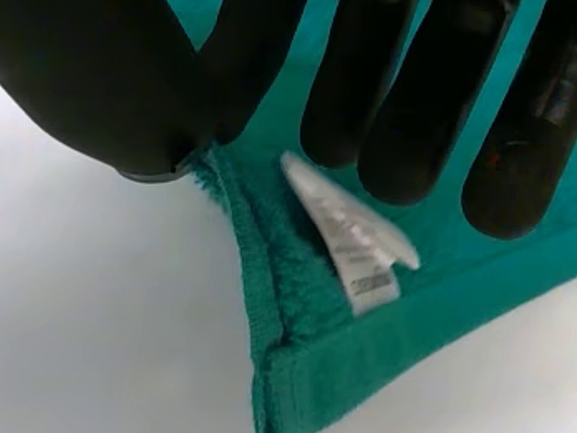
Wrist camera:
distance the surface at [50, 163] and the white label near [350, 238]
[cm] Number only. 10.2
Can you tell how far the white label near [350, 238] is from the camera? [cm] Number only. 22.4
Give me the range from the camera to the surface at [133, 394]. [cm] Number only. 20.5
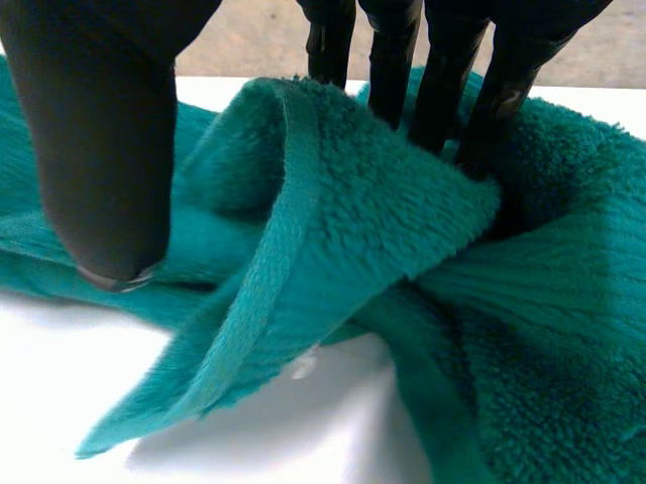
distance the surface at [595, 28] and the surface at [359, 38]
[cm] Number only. 31.5
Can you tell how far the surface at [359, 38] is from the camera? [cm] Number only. 62.5
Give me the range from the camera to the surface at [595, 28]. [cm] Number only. 49.5
